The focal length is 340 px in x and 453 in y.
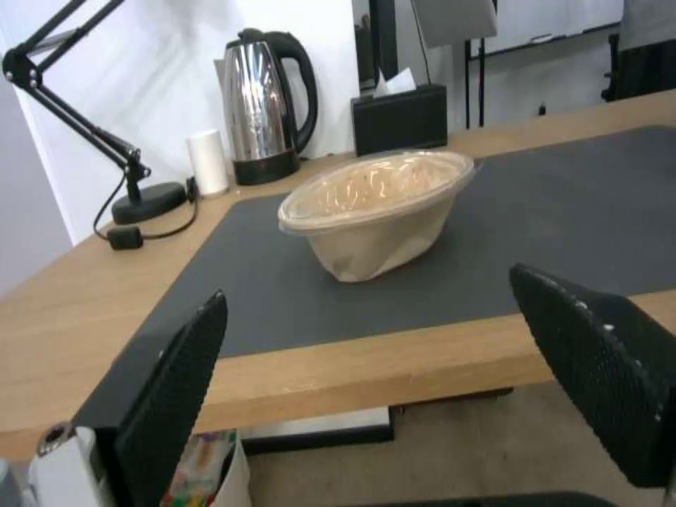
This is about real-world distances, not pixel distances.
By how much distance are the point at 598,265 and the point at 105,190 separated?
3.484ft

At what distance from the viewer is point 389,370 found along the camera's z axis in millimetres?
238

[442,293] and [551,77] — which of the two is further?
[551,77]

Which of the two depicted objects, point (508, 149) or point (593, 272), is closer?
point (593, 272)

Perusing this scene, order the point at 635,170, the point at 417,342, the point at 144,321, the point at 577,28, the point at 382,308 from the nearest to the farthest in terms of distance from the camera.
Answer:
the point at 417,342 < the point at 382,308 < the point at 144,321 < the point at 635,170 < the point at 577,28

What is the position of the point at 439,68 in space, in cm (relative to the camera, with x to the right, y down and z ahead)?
(78.8, -109.4, 262.7)

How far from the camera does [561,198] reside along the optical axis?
41.9 cm

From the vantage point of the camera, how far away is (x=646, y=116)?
2.142 ft

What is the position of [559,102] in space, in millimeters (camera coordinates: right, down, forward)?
(1795, -941, 2739)

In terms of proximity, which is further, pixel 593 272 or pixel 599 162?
pixel 599 162

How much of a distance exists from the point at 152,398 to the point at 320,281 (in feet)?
0.925

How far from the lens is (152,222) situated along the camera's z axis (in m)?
0.656

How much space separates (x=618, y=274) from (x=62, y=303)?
608 mm

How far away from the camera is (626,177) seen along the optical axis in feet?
1.435

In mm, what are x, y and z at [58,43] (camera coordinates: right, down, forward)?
(-494, -283, 595)

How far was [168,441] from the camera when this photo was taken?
0.279 feet

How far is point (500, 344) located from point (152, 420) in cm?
22.2

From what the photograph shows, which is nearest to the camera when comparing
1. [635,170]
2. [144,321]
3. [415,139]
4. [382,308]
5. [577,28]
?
[382,308]

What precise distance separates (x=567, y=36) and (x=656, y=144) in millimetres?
2411

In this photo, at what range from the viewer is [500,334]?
0.244m

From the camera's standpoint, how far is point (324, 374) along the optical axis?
247 mm

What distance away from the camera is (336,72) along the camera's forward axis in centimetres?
79.7

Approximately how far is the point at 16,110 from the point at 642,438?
3.931 feet
